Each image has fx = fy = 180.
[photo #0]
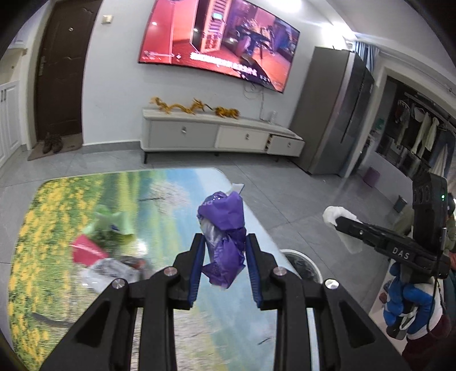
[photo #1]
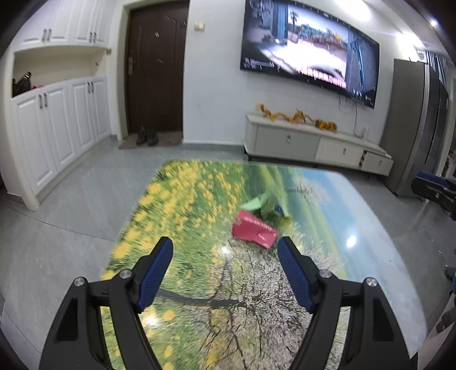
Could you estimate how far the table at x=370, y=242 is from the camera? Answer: 0.27 metres
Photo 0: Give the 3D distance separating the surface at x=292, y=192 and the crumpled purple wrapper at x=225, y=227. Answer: 1.58 metres
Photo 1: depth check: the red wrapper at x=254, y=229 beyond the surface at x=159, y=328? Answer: Yes
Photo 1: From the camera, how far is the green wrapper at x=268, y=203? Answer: 0.29 metres
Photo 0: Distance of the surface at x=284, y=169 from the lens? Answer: 1.93 metres
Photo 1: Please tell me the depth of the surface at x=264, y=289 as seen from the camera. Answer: 0.20 metres
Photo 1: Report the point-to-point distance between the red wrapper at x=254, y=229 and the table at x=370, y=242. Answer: 0.27 metres
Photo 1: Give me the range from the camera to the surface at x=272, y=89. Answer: 1.34 metres
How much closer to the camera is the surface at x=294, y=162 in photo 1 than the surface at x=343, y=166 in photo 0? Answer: 0.78 metres
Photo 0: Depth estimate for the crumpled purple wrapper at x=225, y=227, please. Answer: 0.11 metres
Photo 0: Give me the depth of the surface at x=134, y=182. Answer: 0.41 metres
